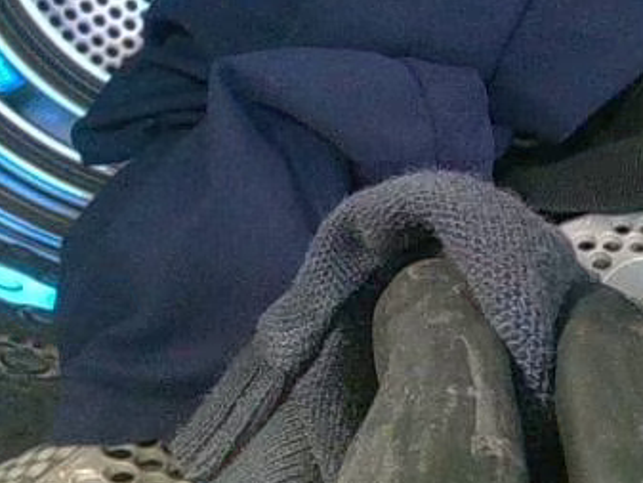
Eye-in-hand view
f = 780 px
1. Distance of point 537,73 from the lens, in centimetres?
The camera is 21.1 cm from point 537,73.
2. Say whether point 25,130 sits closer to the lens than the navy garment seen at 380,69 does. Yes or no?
no
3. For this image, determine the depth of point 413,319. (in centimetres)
It's about 7.8 cm away.
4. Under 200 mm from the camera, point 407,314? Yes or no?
yes
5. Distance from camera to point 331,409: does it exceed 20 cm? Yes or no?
no
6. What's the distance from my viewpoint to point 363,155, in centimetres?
Somewhere near 19.2 cm.
